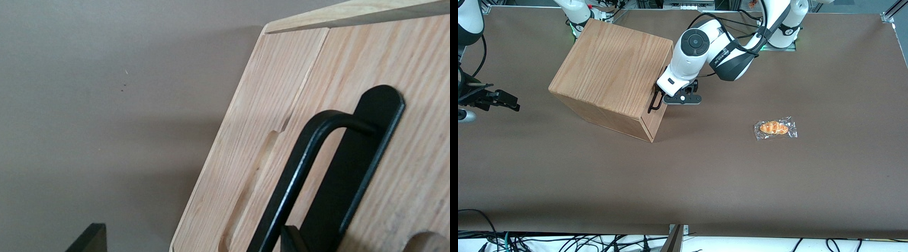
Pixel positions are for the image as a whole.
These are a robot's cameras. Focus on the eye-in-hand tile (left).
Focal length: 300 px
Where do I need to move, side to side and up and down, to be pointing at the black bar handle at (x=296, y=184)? Right by 51 millimetres, then up by 26 millimetres.
